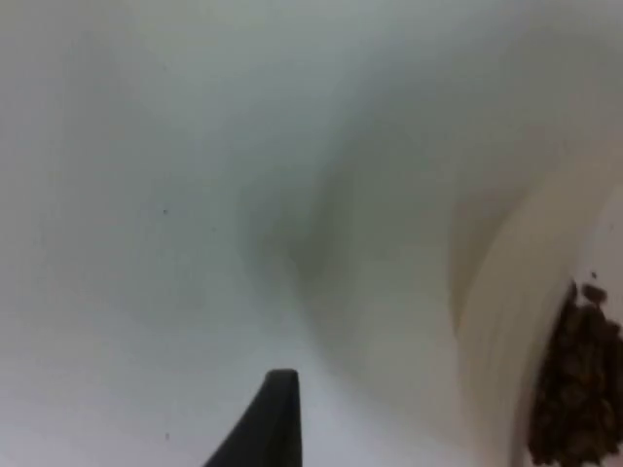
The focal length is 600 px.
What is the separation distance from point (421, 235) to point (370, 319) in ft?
0.091

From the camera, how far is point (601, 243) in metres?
0.175

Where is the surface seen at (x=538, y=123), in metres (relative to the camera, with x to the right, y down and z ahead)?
(0.063, -0.034, 0.170)

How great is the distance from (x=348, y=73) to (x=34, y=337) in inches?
4.07

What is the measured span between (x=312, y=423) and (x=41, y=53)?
106 millimetres

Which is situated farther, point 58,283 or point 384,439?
point 384,439

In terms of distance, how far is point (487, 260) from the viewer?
17.4 cm

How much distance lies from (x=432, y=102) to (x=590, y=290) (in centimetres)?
7.2

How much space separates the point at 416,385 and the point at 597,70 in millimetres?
105

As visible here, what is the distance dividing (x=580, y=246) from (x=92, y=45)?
141mm

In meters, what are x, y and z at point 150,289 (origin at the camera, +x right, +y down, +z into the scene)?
(-0.042, 0.012, 0.153)

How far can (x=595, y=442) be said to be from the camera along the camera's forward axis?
0.177m

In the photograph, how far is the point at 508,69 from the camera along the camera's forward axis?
0.548ft

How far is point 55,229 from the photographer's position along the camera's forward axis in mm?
146

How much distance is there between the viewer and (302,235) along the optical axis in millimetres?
161

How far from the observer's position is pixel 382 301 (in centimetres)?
16.9

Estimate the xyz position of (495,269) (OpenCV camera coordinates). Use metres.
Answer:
(0.052, 0.007, 0.173)

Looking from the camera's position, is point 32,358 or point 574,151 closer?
point 32,358

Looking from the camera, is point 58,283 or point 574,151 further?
point 574,151

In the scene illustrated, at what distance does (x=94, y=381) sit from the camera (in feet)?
0.503

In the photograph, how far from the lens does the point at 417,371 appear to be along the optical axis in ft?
0.571
